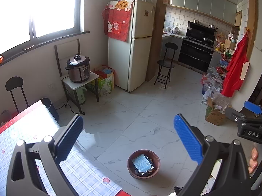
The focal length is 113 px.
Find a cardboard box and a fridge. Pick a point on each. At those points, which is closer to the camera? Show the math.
Cardboard box: at (215, 115), depth ≈ 124.3 cm
Fridge: at (132, 47), depth ≈ 138.1 cm
Depths: 124.3 < 138.1
Closer: cardboard box
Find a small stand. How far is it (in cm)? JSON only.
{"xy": [81, 84], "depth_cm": 119.6}
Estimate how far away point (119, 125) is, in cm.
129.1
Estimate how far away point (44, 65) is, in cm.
106.6
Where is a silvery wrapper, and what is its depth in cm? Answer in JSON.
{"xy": [141, 163], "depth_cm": 72.2}
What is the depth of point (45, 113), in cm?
46.8
